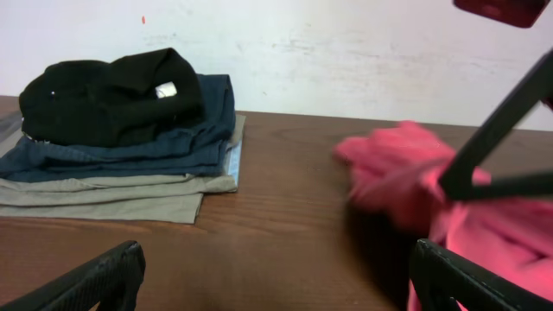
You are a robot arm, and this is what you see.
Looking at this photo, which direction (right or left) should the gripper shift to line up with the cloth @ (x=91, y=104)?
left
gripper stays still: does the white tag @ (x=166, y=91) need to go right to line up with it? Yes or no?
yes
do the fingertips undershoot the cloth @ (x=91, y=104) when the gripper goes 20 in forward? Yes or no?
no
